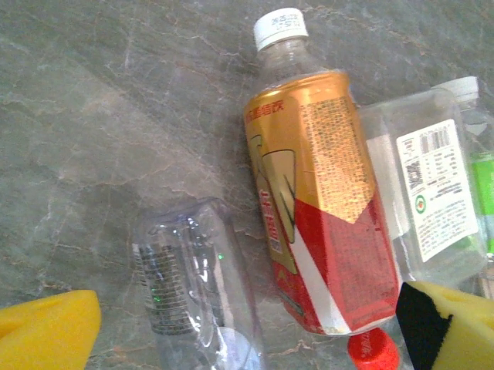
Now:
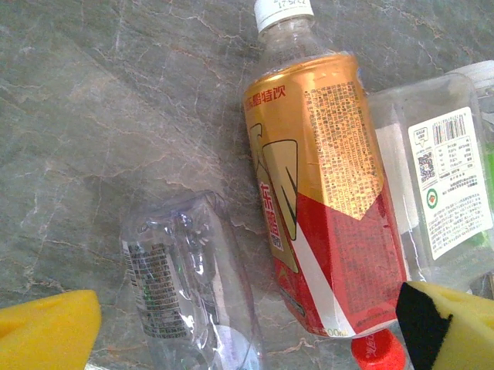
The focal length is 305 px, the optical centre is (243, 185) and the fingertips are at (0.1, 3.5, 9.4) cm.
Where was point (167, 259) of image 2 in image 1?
[175, 260]
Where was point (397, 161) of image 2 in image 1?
[387, 169]
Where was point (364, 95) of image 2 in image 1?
[356, 108]
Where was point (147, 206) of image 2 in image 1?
[153, 212]
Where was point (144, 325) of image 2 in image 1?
[153, 324]
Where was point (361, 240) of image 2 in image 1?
[355, 242]
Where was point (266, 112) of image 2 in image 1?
[265, 124]
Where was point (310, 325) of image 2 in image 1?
[308, 324]
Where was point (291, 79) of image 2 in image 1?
[288, 94]
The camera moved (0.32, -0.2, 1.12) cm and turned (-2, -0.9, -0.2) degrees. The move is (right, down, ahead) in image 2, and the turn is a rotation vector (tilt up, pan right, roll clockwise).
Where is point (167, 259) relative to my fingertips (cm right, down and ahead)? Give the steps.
Match in image 1: (175, 260)
Lens distortion: small
Corrected for the turn = (175, 260) rotated by (2, 0.9, 0.2) degrees = (180, 248)
Parallax in x = 180 - 167 = 13 px
Pixels from centre = 180 - 243 = -63 px
Depth = (focal length × move right - pixels from centre × move ahead) / parallax = (305 × 0.32 - (-63) × 1.12) / 13 = (97.6 - (-70.56)) / 13 = 168.16 / 13 = 12.9 cm
Right of the camera = (x - centre x) × depth / focal length = (167 - 243) × 12.9 / 305 = -3.2 cm
Down from the camera = (y - centre y) × depth / focal length = (259 - 185) × 12.9 / 305 = 3.1 cm
From the fingertips = (right, down, depth) - fingertips = (-3.2, 3.1, 12.9) - (0.1, 3.5, 9.4) = (-3.3, -0.4, 3.5) cm
Between the fingers? no
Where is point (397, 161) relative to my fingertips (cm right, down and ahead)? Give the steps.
Match in image 1: (387, 169)
Lens distortion: small
Corrected for the turn = (387, 169) rotated by (2, 0.9, 0.2) degrees = (393, 159)
Parallax in x = 393 - 397 = -4 px, too small to triangulate
Depth ≈ 17.4 cm
Right of the camera = (x - centre x) × depth / focal length = (397 - 243) × 17.4 / 305 = 8.8 cm
Down from the camera = (y - centre y) × depth / focal length = (161 - 185) × 17.4 / 305 = -1.4 cm
From the fingertips = (right, down, depth) - fingertips = (8.8, -1.4, 17.4) - (0.1, 3.5, 9.4) = (8.7, -4.9, 8.0) cm
Between the fingers? no
